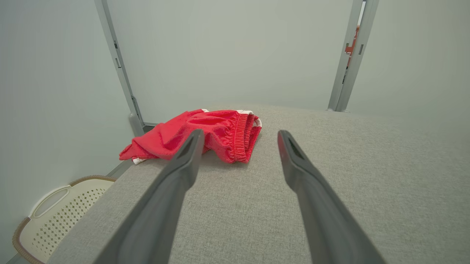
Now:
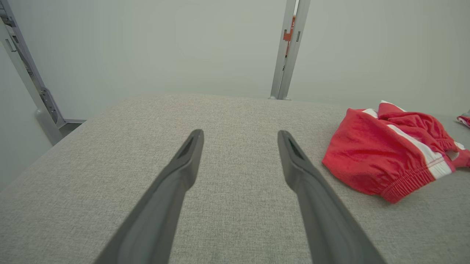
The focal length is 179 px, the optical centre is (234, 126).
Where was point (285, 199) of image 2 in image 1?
[360, 200]
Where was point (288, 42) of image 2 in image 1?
[349, 55]
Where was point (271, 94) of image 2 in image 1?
[329, 107]
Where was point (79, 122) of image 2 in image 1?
[154, 125]
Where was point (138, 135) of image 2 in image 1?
hidden
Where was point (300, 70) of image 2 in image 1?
[362, 83]
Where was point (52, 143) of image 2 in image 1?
hidden
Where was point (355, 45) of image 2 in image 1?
[426, 56]
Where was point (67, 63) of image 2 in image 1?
[151, 77]
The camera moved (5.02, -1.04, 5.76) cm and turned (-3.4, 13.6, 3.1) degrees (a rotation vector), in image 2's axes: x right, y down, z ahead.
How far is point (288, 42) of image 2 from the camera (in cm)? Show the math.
Same point in image 1: (349, 55)
Lens distortion: small
Corrected for the turn = (349, 55) rotated by (3.4, -13.6, -3.1) degrees = (294, 46)
Shift in x = 294 - 288 = 6 px, too small to triangulate
Depth by eye ≈ 66.3 cm
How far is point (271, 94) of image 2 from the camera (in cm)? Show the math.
Same point in image 1: (329, 107)
Lens distortion: small
Corrected for the turn = (329, 107) rotated by (3.4, -13.6, -3.1) degrees = (279, 95)
Shift in x = 279 - 271 = 8 px, too small to triangulate
Depth by eye ≈ 77.3 cm
